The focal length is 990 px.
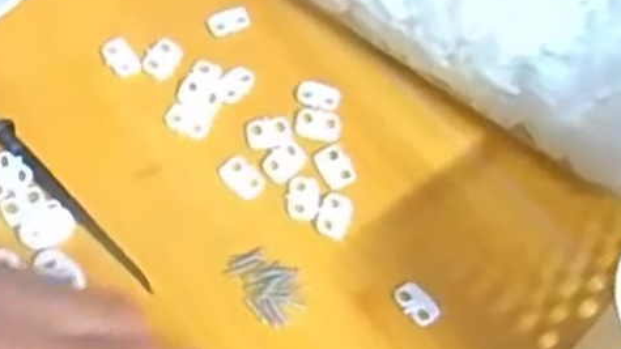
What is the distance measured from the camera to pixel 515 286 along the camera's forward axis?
41.6 centimetres

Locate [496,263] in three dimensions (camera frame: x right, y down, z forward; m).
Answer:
(0.076, 0.037, 0.420)

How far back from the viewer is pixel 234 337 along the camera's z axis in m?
0.386

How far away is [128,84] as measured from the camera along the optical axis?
17.10 inches

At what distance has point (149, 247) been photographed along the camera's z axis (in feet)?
1.308

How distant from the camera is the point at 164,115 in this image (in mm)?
428

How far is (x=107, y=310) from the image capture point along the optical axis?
1.019ft

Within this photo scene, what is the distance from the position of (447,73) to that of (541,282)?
9.5 centimetres

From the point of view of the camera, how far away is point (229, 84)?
437 mm

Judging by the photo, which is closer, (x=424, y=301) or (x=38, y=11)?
(x=424, y=301)

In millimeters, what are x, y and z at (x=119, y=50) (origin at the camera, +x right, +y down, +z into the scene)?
(-85, -55, 438)

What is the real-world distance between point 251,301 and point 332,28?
0.134 m

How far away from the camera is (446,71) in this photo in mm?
425

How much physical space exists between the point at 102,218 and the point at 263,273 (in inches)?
2.75

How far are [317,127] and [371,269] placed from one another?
69 mm

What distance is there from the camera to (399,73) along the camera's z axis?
17.71 inches

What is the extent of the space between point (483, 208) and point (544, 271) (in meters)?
0.036

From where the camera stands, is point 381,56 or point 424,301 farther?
point 381,56

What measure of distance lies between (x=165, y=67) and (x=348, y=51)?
3.23 inches

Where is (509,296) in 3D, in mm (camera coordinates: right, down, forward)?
(81, 50, 414)
